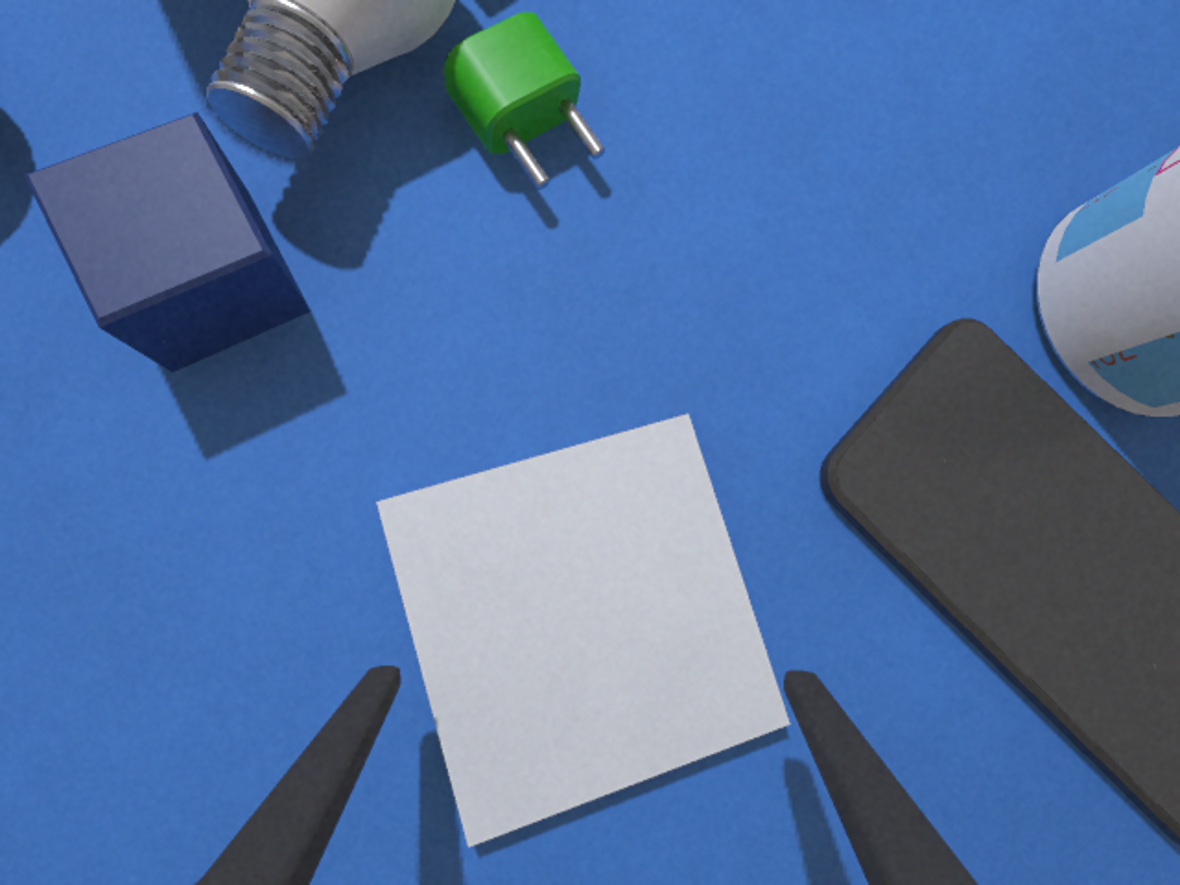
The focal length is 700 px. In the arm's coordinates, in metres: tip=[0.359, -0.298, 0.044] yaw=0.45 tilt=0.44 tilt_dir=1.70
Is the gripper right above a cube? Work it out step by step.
Cube: at (168, 244)
Where the gripper would land: (576, 661)
Error right in the picture ~ -0.094 m
Error up in the picture ~ 0.091 m
Picture right, in the arm's axes = (cos(yaw), sin(yaw)) = (cos(0.45), sin(0.45)) = (0.900, 0.435)
Picture up, in the arm's axes = (-sin(yaw), cos(yaw)) = (-0.435, 0.900)
Move = error right * picture right + error up * picture up = -0.094 * (0.900, 0.435) + 0.091 * (-0.435, 0.900) = (-0.124, 0.041) m
Goal = tip + move = (0.359, -0.298) + (-0.124, 0.041) = (0.235, -0.257) m
Length of the move = sqrt((-0.124)**2 + 0.041**2) = 0.131 m
Lined up (within 0.02 m)? 0.131 >= 0.02, so no
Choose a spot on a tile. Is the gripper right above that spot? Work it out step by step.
Tile: at (579, 624)
Where the gripper would land: (576, 661)
Error right in the picture ~ 0.001 m
Error up in the picture ~ 0.009 m
Picture right, in the arm's axes = (cos(yaw), sin(yaw)) = (cos(0.45), sin(0.45)) = (0.900, 0.435)
Picture up, in the arm's axes = (-sin(yaw), cos(yaw)) = (-0.435, 0.900)
Move = error right * picture right + error up * picture up = 0.001 * (0.900, 0.435) + 0.009 * (-0.435, 0.900) = (-0.003, 0.009) m
Goal = tip + move = (0.359, -0.298) + (-0.003, 0.009) = (0.356, -0.289) m
Length of the move = sqrt((-0.003)**2 + 0.009**2) = 0.009 m
Lined up (within 0.02 m)? 0.009 < 0.02, so yes
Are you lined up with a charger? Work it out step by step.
Charger: at (517, 89)
Where the gripper would land: (576, 661)
Error right in the picture ~ -0.020 m
Error up in the picture ~ 0.149 m
Picture right, in the arm's axes = (cos(yaw), sin(yaw)) = (cos(0.45), sin(0.45)) = (0.900, 0.435)
Picture up, in the arm's axes = (-sin(yaw), cos(yaw)) = (-0.435, 0.900)
Move = error right * picture right + error up * picture up = -0.020 * (0.900, 0.435) + 0.149 * (-0.435, 0.900) = (-0.083, 0.125) m
Goal = tip + move = (0.359, -0.298) + (-0.083, 0.125) = (0.276, -0.173) m
Length of the move = sqrt((-0.083)**2 + 0.125**2) = 0.150 m
Lined up (within 0.02 m)? 0.150 >= 0.02, so no
